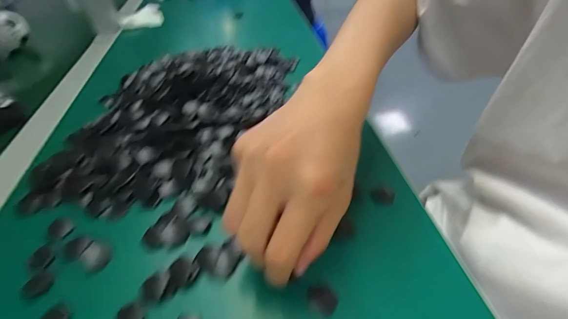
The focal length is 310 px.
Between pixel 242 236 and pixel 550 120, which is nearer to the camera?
pixel 242 236

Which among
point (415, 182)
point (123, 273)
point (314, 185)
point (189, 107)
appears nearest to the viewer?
point (314, 185)

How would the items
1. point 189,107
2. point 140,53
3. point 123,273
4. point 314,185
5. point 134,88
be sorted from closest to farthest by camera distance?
point 314,185, point 123,273, point 189,107, point 134,88, point 140,53

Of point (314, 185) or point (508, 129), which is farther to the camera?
point (508, 129)

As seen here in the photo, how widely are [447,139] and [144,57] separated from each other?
66.8 cm

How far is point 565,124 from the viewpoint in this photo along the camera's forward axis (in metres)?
0.216

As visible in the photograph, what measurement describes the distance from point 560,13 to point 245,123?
0.249 metres

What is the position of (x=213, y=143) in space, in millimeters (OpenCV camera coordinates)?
(-66, -15, 293)

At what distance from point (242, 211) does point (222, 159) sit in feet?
0.363

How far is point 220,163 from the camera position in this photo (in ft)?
0.914

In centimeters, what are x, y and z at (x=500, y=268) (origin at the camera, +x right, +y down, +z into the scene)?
(16.1, 8.1, 23.2)

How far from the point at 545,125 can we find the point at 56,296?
36.3 centimetres

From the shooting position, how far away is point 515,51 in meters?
0.303

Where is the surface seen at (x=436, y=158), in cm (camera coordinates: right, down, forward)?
(23.5, -0.2, 48.3)

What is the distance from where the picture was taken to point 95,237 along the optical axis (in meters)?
0.241

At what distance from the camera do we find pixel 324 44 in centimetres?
144.5

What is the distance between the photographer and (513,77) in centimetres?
24.6

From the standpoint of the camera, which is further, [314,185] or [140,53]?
[140,53]

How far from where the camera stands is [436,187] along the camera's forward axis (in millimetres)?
444

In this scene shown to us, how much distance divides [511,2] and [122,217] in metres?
0.373

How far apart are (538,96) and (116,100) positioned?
0.430 metres

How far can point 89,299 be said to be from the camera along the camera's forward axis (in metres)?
0.203

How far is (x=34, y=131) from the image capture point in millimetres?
396
